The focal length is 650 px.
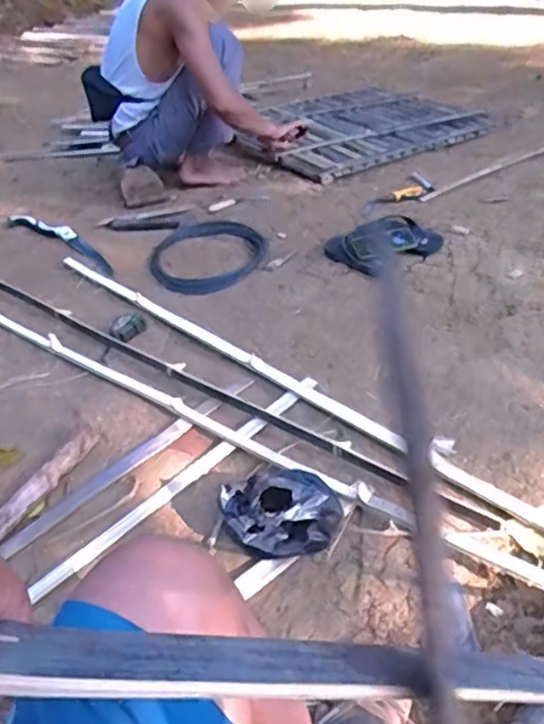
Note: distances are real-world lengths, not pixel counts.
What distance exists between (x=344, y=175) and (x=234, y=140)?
532mm

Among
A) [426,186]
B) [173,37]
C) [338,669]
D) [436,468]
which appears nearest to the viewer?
[338,669]

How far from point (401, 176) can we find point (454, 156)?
257mm

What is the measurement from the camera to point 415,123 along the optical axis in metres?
2.507

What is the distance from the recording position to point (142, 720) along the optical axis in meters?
0.382

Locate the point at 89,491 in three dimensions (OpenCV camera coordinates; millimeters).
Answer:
(-332, 238, 1174)

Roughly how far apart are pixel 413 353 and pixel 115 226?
1.061m

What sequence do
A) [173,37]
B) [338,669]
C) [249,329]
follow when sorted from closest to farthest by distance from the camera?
[338,669] < [249,329] < [173,37]

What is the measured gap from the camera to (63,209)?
2.160 meters

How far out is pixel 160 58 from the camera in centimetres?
188.8

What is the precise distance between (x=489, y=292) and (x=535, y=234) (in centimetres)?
33.6

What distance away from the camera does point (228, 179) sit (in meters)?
2.196

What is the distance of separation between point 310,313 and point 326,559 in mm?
680

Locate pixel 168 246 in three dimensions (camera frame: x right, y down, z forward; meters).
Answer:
(-0.298, -0.332, 1.881)

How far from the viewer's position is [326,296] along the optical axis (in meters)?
1.584

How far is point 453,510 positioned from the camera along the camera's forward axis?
3.428 feet

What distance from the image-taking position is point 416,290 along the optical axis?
157.3cm

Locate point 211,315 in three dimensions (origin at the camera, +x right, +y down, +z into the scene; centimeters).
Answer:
(-14.6, -11.2, 157.8)

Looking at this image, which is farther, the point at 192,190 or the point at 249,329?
the point at 192,190

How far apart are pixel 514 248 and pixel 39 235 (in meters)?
1.399

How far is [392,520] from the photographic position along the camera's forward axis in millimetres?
1023

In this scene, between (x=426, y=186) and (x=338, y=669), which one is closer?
(x=338, y=669)

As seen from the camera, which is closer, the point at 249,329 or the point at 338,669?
the point at 338,669
